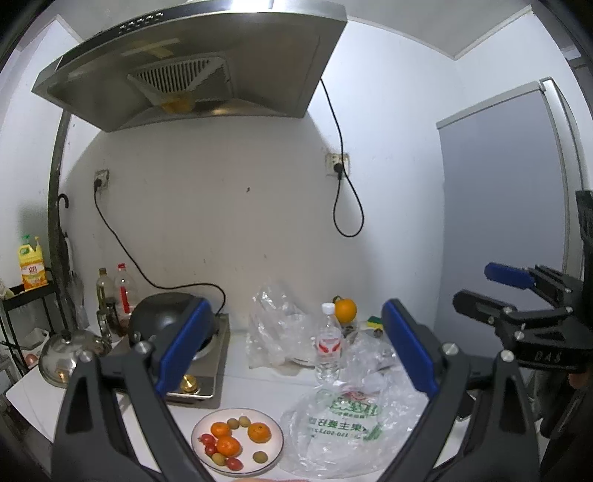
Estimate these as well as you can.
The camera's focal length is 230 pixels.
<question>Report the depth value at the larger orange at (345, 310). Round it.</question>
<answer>~0.75 m.</answer>
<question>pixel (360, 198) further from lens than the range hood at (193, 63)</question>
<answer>Yes.</answer>
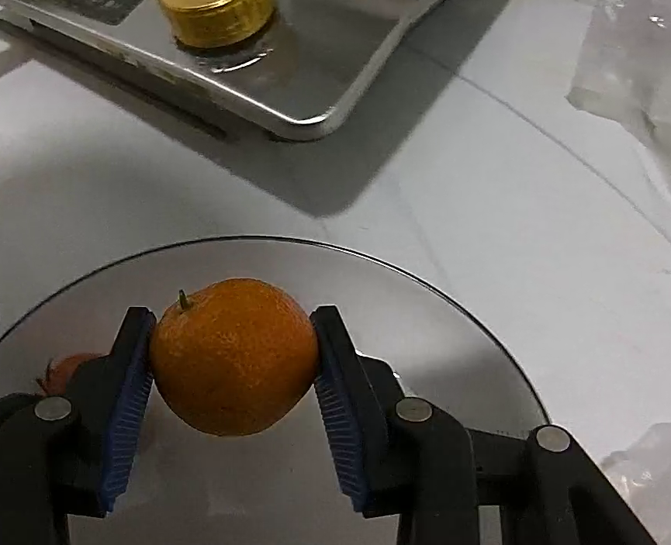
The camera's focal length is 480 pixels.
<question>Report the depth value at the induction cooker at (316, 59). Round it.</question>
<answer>~0.14 m.</answer>
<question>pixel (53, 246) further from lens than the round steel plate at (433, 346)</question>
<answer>Yes.</answer>
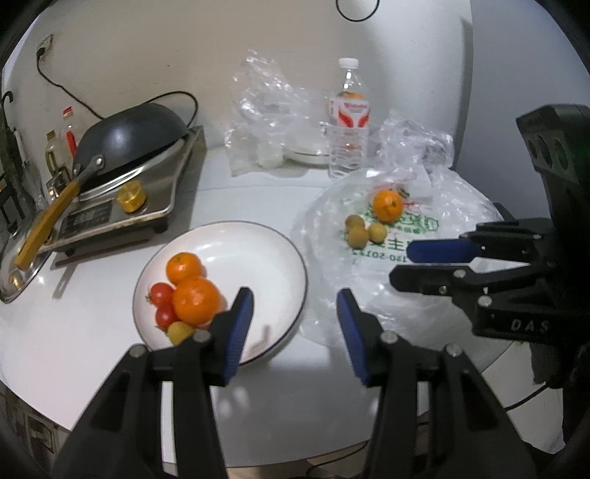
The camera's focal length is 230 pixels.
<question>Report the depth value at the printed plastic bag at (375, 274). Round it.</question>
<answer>~0.24 m.</answer>
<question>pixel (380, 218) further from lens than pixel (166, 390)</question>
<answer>Yes.</answer>
